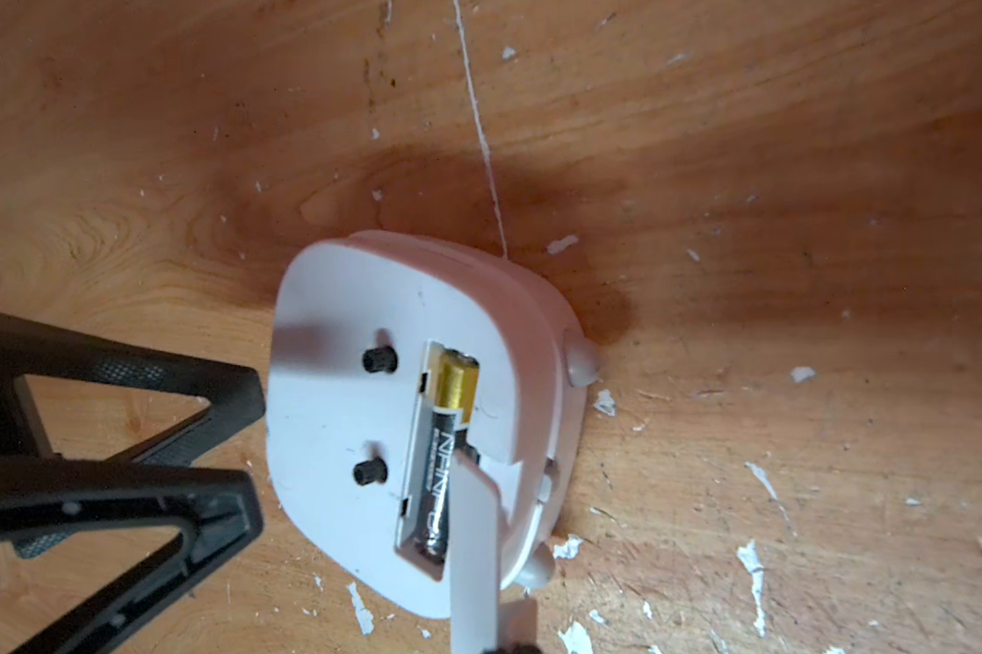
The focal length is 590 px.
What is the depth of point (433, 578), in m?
0.15
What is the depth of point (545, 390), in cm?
14.4
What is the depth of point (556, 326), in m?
0.15
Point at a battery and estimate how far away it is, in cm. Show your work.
Location: (451, 385)
Edges: (429, 559), (455, 351)
Apparent size = √((455 - 429)² + (559 - 351)²) = 210 px
Physical size ≈ 5.5 cm
Distance from the camera = focal length · physical size / apparent size = 590 · 5.5 / 210 = 15.5 cm
